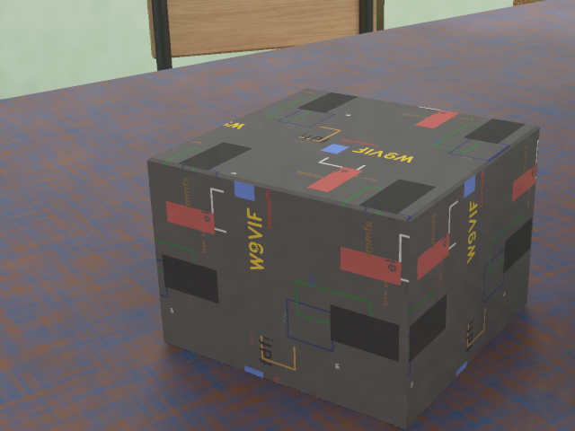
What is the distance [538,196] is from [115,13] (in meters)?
3.30

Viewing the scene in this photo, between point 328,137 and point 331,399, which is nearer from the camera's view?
point 331,399

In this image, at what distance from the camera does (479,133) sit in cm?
29.2

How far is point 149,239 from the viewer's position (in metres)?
0.38

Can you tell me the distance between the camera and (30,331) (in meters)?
0.32

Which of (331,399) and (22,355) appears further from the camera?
(22,355)

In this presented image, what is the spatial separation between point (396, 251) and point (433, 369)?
1.71 inches

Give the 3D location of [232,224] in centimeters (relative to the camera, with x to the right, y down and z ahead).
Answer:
(-1.5, 0.3, 27.1)

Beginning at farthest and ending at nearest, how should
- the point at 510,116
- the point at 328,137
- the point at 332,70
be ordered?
the point at 332,70
the point at 510,116
the point at 328,137

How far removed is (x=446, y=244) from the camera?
258 mm

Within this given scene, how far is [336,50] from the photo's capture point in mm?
638

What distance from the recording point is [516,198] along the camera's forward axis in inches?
11.55

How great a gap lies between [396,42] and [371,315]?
426 millimetres

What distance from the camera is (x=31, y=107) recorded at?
0.54 metres

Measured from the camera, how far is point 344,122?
0.31m

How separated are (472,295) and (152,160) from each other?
0.324 ft

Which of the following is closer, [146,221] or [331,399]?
[331,399]

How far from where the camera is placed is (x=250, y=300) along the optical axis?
0.911 ft

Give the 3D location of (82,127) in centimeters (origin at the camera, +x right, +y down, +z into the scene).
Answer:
(-10.6, -4.6, 50.8)

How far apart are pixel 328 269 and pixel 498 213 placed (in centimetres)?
5.8

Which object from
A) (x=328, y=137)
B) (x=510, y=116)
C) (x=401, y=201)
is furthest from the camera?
(x=510, y=116)

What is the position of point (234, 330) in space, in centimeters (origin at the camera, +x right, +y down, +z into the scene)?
(-1.5, 3.3, 28.6)
